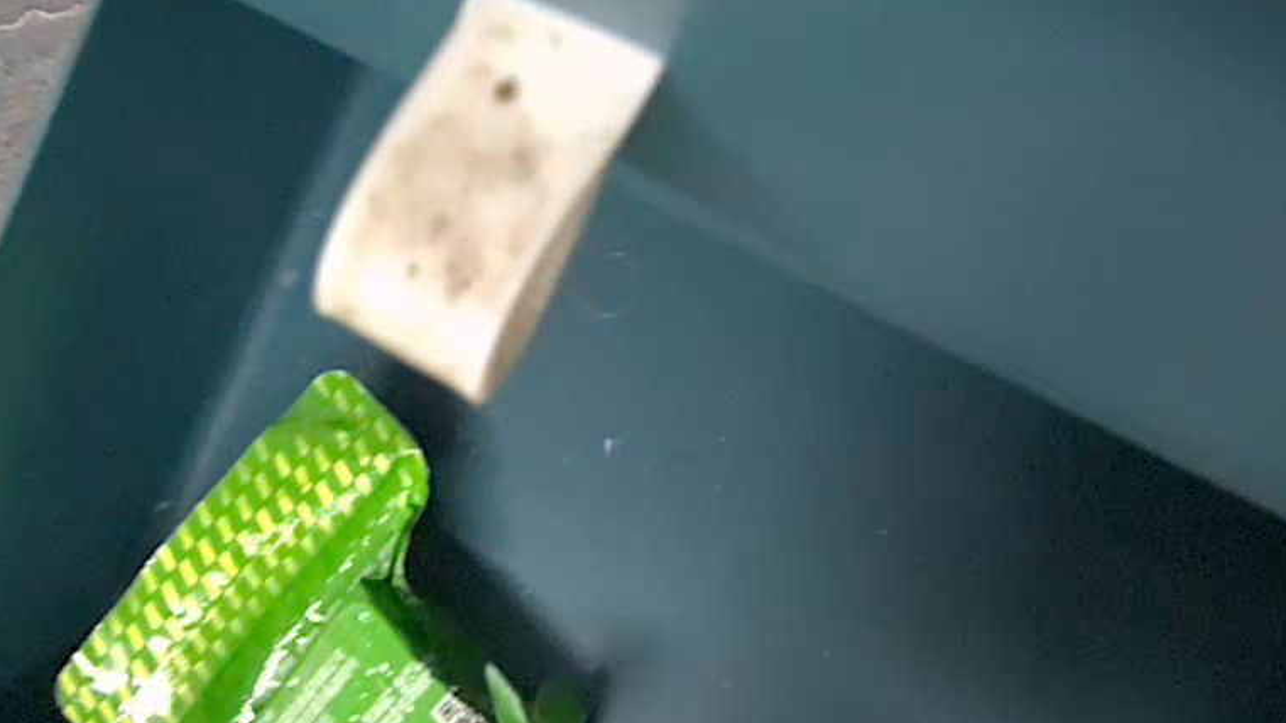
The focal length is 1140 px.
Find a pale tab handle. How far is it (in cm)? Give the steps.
Position in the image: (460, 220)
Endpoints: (393, 356), (564, 14)
Size in pixels = √((564 - 393)² + (356 - 14)²) = 382 px
True size ≈ 2.3 cm
Depth = focal length × true size / size in pixels = 1140 × 2.3 / 382 = 6.9 cm
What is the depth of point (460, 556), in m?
0.195
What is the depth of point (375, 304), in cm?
7.1
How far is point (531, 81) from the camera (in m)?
0.072
